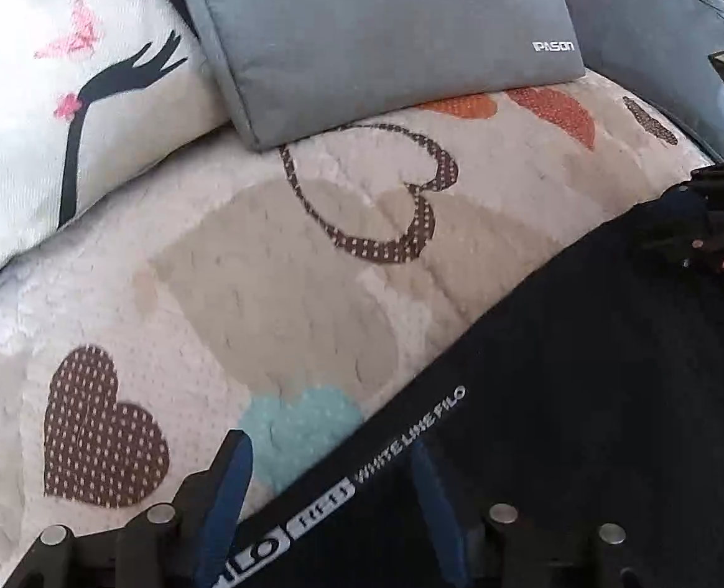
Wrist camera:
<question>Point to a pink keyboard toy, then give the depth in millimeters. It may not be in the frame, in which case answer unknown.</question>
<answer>unknown</answer>
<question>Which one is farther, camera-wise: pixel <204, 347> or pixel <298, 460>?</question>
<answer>pixel <204, 347></answer>
